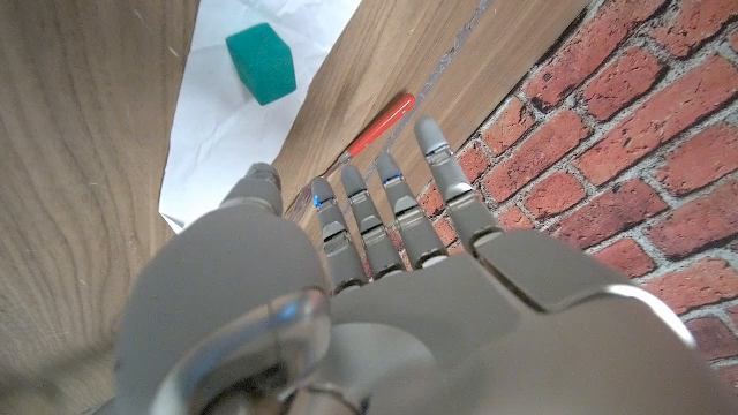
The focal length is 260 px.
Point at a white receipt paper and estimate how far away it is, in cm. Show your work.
Position in the image: (228, 131)
Edges: (184, 70), (290, 128)
Size in pixels = √((290 − 184)² + (128 − 70)²) = 121 px
Physical size ≈ 8.0 cm
Distance from the camera = focal length × physical size / size in pixels = 260 × 8.0 / 121 = 17.2 cm
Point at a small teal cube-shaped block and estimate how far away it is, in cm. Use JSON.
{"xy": [257, 46], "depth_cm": 14.0}
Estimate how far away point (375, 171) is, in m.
0.39
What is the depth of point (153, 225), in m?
0.21
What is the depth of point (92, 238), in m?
0.18
